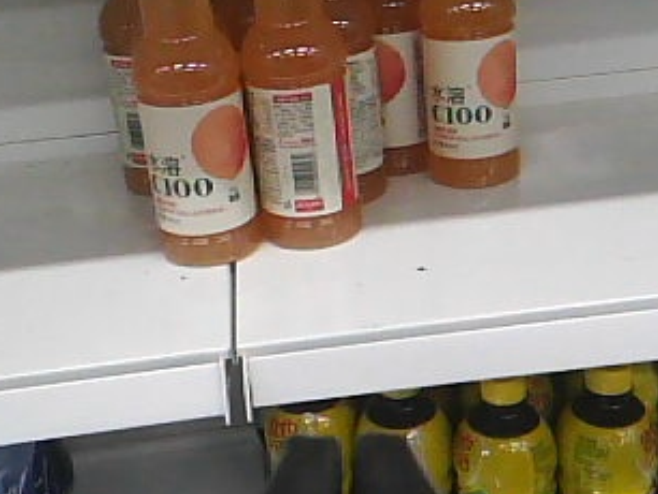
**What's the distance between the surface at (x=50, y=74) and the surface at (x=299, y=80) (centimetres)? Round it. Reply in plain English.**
Around 30 centimeters, point to point.

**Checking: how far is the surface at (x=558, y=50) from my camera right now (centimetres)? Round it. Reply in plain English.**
Estimated at 86 centimeters.

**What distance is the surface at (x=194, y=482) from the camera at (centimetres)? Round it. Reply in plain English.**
About 94 centimeters.

